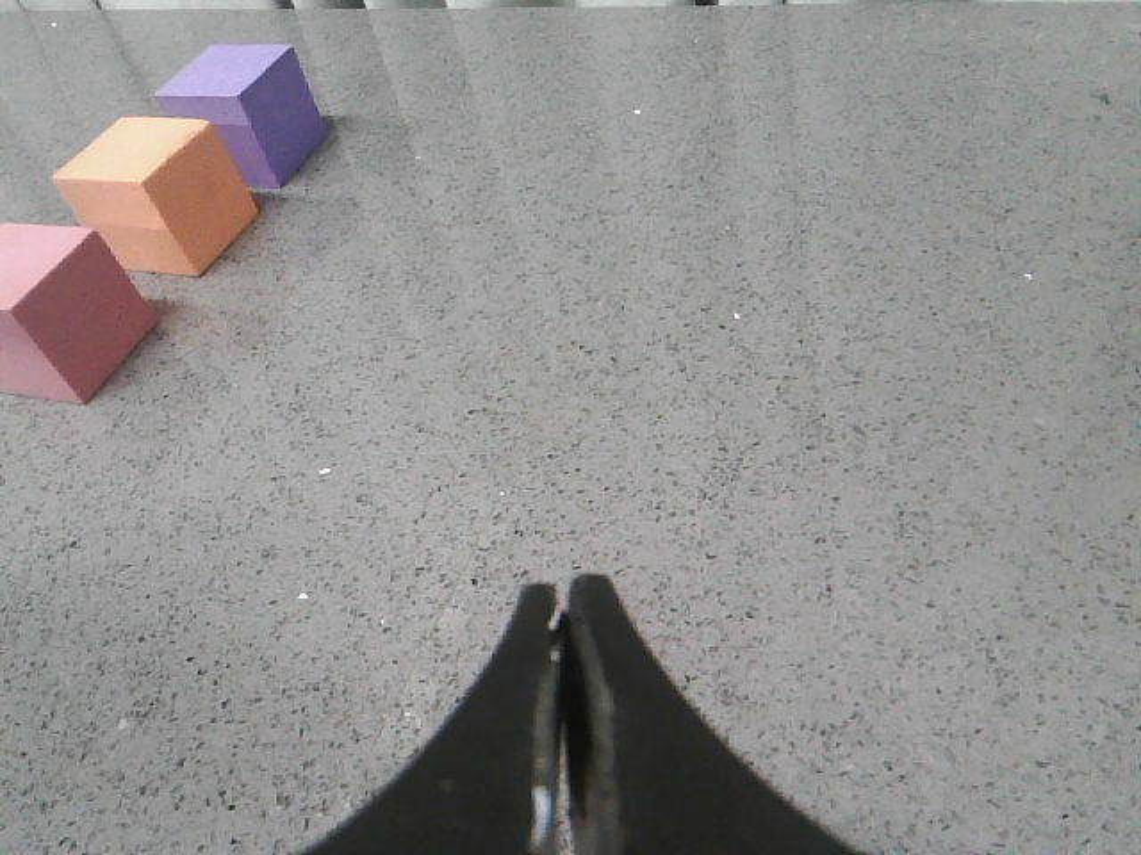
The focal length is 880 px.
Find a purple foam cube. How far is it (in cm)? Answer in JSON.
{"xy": [243, 88], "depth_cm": 49.2}
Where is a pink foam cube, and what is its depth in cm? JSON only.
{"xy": [73, 312], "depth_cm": 40.8}
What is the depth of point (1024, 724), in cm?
25.1
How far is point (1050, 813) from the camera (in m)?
0.23
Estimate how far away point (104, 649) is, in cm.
32.3
